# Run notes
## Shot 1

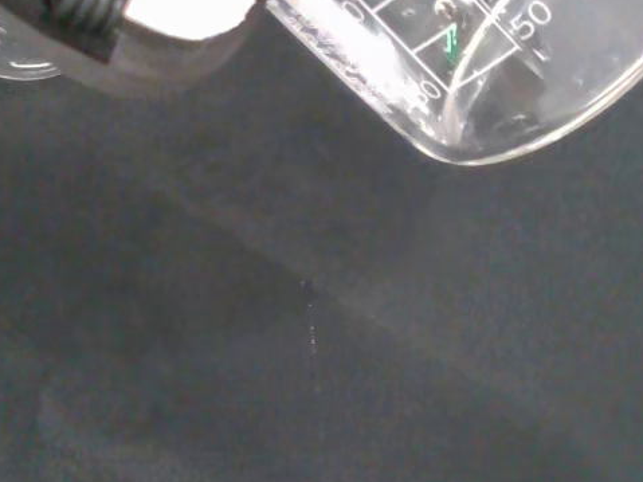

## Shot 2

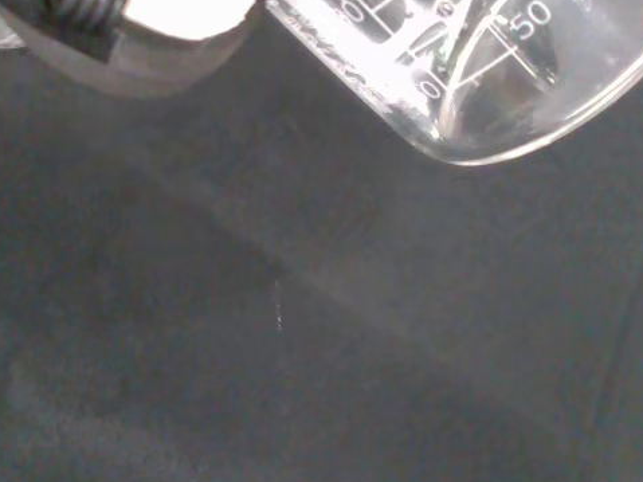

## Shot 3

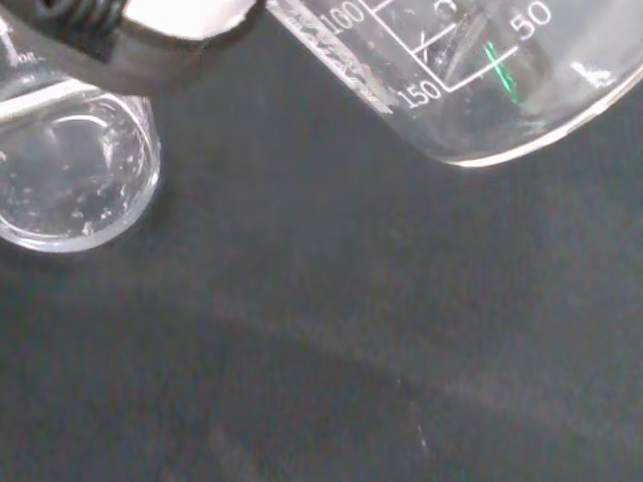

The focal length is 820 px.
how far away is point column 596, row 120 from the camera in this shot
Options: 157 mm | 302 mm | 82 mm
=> 302 mm
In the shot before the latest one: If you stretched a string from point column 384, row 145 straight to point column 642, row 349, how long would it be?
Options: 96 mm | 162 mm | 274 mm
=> 162 mm
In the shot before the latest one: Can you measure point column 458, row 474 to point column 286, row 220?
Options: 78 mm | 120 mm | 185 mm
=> 120 mm
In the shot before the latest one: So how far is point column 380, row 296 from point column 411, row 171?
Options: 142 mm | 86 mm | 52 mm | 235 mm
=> 52 mm
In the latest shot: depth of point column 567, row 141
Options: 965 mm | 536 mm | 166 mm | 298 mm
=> 298 mm
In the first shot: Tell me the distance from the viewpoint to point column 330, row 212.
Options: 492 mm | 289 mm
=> 289 mm
